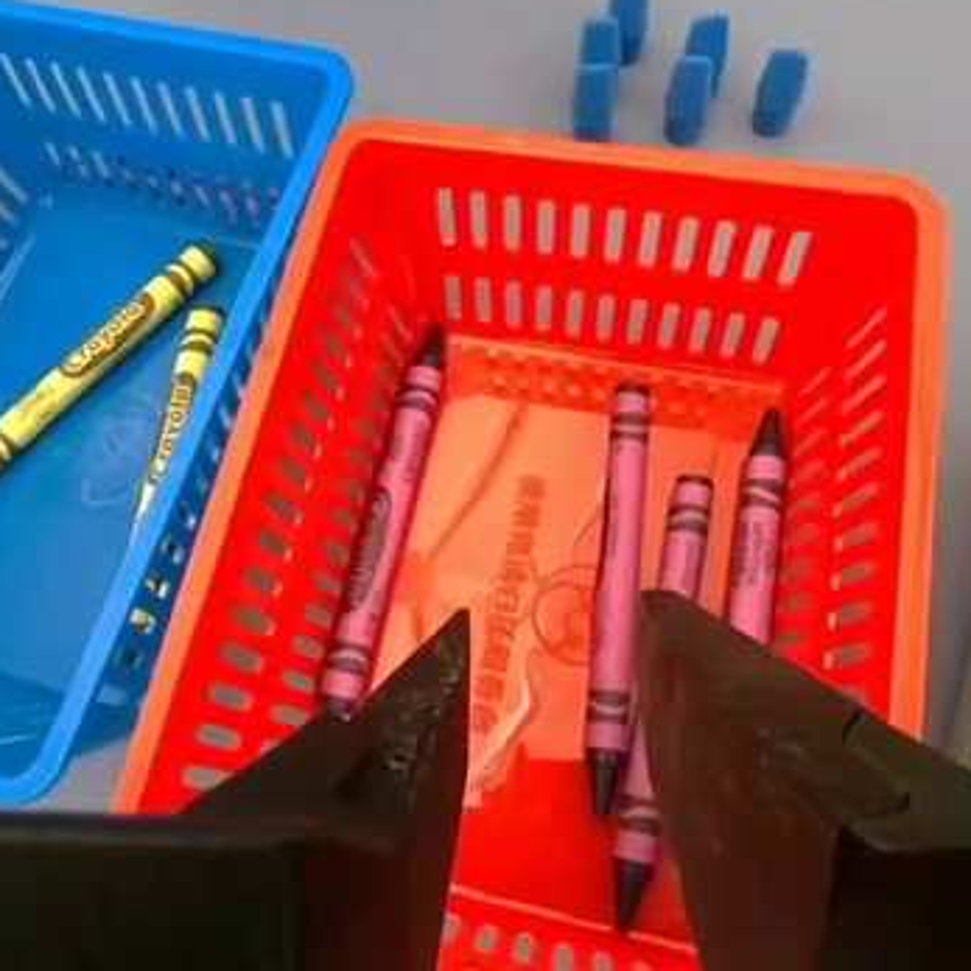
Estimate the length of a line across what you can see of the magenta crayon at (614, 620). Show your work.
Real size ≈ 9.0 cm
Edges: (602, 816), (629, 385)
Size in the image = sqrt((629 - 602)^2 + (816 - 385)^2) = 432 px
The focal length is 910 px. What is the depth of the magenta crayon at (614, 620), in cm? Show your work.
Depth = focal length * real size / size in the image = 910 * 9.0 / 432 = 19.0 cm
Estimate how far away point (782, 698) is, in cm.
7.6
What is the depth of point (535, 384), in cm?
21.1
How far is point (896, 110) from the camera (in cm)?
23.1
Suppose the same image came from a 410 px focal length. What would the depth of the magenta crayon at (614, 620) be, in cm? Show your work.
Depth = focal length * real size / size in the image = 410 * 9.0 / 432 = 8.5 cm
